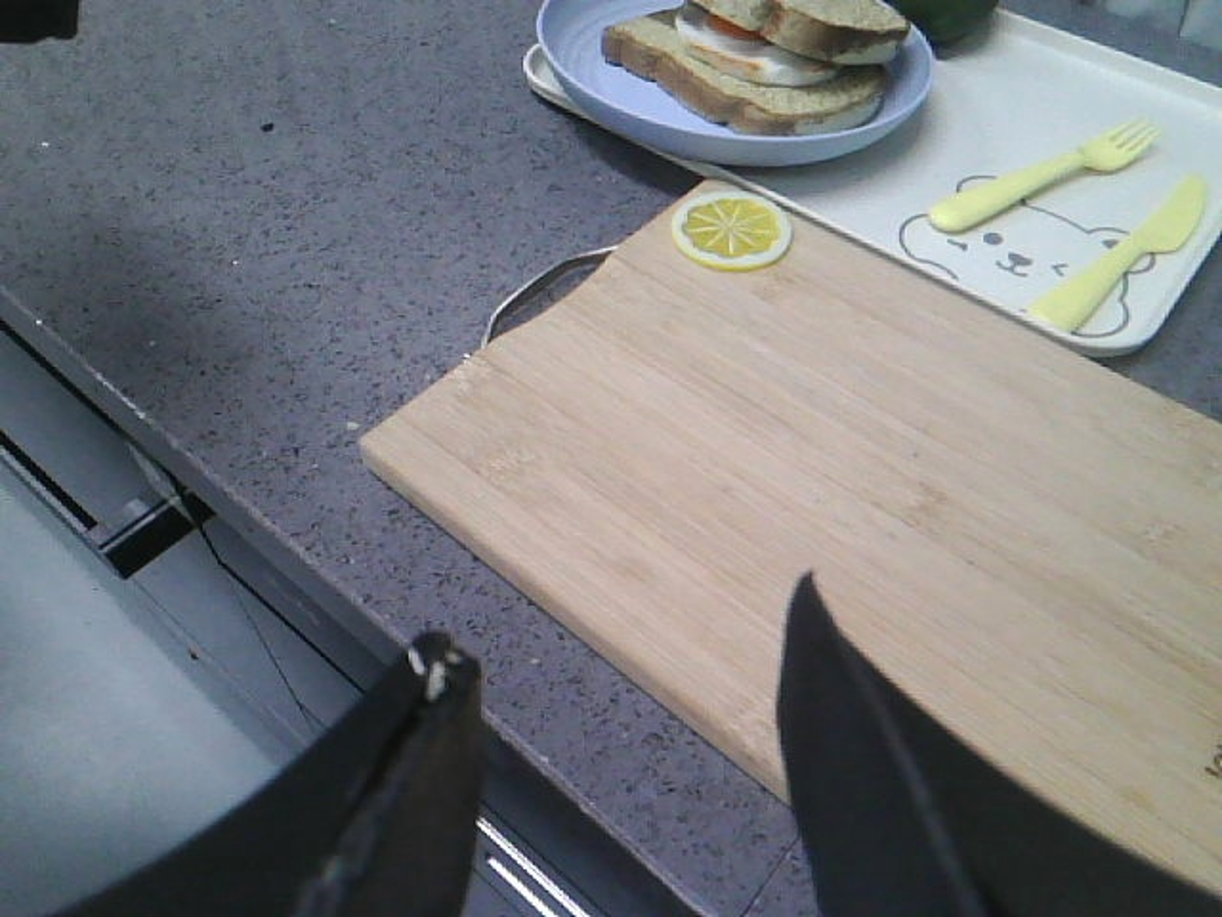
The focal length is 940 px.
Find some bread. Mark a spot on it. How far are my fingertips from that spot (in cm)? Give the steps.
Where the fingertips would meet: at (629, 694), depth ≈ 11.7 cm
Bread: at (646, 46), depth ≈ 53.5 cm
Forward = object depth − fingertip depth = 53.5 − 11.7 = 41.8 cm
Right of the fingertips ≈ 2.0 cm
Down from the fingertips ≈ -25.2 cm
Total distance = √(forward² + right² + down²) = √(41.8² + 2.0² + (-25.2)²) = 48.8 cm
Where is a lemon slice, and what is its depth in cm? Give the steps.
Position in the image: (732, 230)
Opposite edges: (673, 230), (791, 230)
Apparent span = 791 − 673 = 118 px
Physical span ≈ 5.7 cm
Distance from the camera = focal length × physical span ÷ apparent span = 940 × 5.7 ÷ 118 = 45.4 cm
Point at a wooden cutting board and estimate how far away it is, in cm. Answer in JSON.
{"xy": [690, 438], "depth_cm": 37.6}
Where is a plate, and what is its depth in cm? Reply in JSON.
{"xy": [669, 128], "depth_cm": 47.0}
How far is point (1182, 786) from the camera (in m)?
0.29
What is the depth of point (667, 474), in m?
0.36
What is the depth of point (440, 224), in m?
0.48
